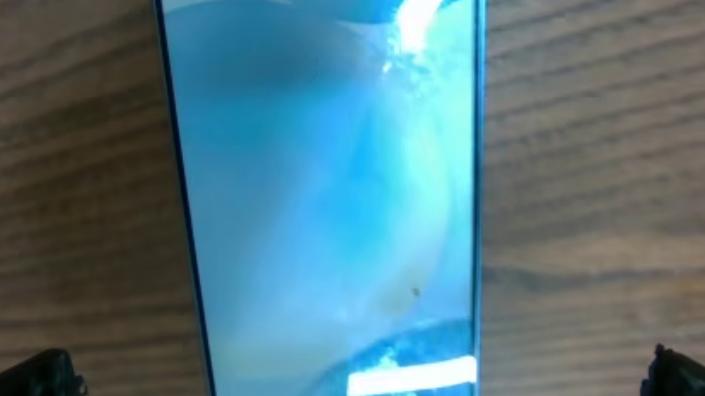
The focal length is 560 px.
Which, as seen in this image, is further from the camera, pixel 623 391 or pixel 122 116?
pixel 623 391

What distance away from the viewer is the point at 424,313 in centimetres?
14.9

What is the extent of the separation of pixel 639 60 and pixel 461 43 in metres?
0.05

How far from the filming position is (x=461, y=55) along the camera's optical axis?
130 mm

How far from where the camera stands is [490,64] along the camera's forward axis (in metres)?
0.14

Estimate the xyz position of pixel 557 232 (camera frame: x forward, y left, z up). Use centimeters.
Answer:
(15.4, -5.7, -1.0)

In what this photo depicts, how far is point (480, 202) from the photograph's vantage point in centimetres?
14.6

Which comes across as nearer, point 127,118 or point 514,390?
point 127,118

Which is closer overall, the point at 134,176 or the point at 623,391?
the point at 134,176

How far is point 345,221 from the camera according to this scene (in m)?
0.14

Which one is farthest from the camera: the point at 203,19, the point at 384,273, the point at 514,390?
the point at 514,390

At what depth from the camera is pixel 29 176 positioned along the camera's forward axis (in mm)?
143

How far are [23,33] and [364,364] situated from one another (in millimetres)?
121

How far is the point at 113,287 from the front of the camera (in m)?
0.15

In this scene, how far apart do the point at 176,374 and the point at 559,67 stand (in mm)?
136

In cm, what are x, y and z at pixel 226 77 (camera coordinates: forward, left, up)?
(12.8, 2.9, 2.8)

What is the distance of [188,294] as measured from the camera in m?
0.15

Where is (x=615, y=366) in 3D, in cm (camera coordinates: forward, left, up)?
(16.8, -7.9, -5.1)

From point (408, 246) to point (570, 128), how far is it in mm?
53

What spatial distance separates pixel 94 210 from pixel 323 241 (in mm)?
62

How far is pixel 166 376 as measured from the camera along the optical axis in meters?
0.16

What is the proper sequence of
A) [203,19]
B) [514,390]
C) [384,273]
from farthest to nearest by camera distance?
[514,390], [384,273], [203,19]

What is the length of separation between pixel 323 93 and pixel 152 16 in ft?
0.15
